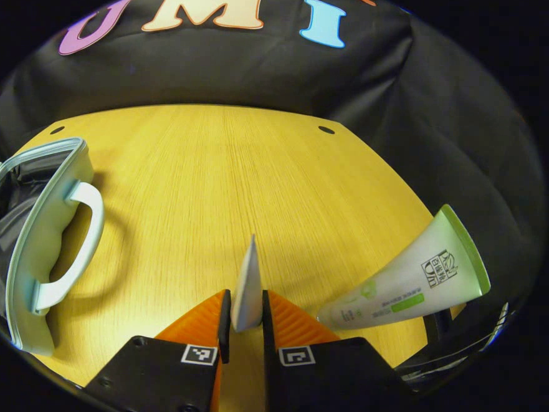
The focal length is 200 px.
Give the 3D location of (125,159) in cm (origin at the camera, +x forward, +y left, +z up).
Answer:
(25.2, 24.0, 9.1)

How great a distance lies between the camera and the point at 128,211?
7.40 inches

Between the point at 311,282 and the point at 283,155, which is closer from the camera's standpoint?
the point at 311,282

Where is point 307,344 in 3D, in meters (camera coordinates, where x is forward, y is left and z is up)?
(0.072, -0.018, -0.073)

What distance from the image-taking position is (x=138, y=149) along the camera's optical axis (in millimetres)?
280

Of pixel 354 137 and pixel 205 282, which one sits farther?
pixel 354 137

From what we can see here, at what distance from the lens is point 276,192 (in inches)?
11.05

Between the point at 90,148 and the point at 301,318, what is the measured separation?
46.7cm

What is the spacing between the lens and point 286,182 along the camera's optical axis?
30.6 centimetres

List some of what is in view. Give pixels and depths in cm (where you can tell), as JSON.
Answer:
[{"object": "desk", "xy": [225, 186], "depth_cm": 26.0}, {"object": "flat white tube", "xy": [248, 285]}]

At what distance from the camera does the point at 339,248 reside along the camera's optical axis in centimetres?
23.4

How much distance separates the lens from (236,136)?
1.246 feet

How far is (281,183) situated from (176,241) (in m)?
0.18

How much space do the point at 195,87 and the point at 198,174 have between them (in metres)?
0.44

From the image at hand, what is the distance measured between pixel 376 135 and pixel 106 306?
0.81 metres

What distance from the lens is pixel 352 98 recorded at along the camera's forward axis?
0.57 m

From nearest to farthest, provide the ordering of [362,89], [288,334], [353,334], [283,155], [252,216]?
[288,334] → [353,334] → [252,216] → [283,155] → [362,89]

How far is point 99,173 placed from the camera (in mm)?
216
